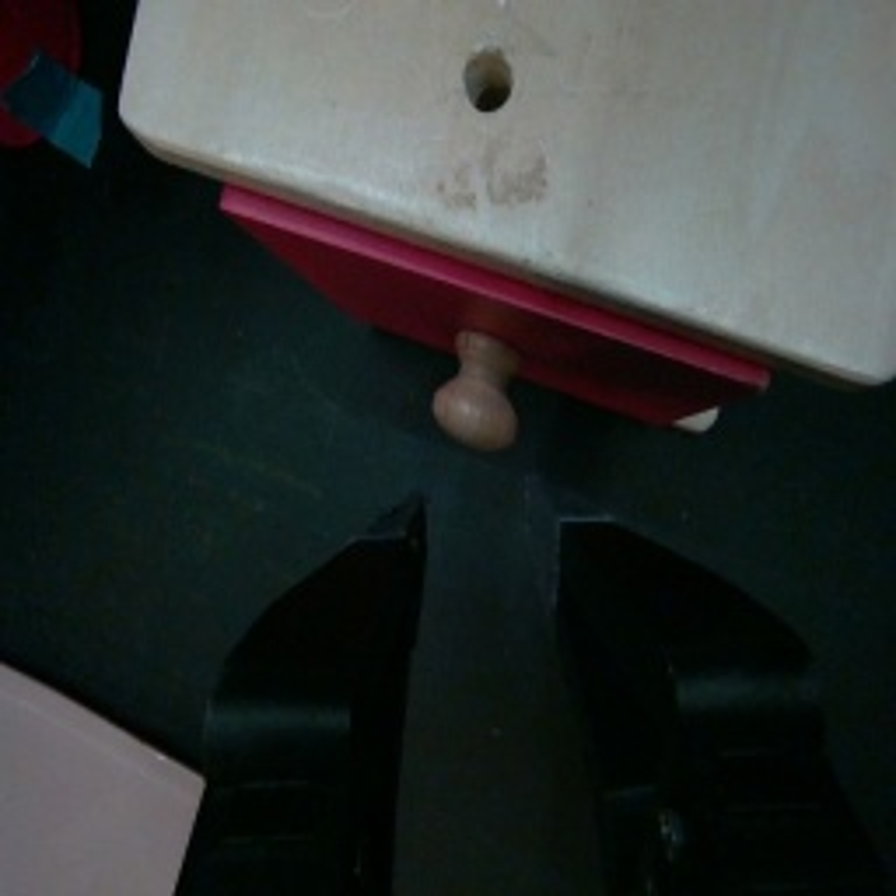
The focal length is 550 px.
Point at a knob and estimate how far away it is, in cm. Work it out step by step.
Pixel: (474, 397)
Opposite edges: (435, 392), (505, 392)
Size in pixels = 505 - 435 = 70 px
Physical size: about 1.9 cm
Depth = focal length * physical size / size in pixels = 550 * 1.9 / 70 = 14.9 cm
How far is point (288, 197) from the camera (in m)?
0.111
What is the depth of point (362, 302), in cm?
17.0
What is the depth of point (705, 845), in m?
0.064
